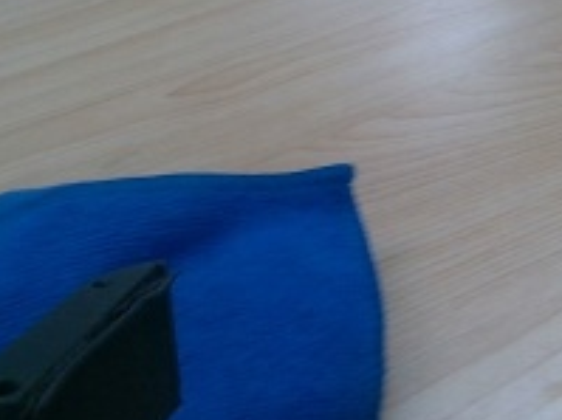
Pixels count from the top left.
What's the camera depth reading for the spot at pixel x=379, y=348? 171 mm
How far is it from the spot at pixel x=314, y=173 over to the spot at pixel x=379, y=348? 66 mm
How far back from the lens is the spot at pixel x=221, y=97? 260 mm
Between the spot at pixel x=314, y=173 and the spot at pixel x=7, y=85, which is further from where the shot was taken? The spot at pixel x=7, y=85
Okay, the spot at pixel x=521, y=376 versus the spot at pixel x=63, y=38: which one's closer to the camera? The spot at pixel x=521, y=376
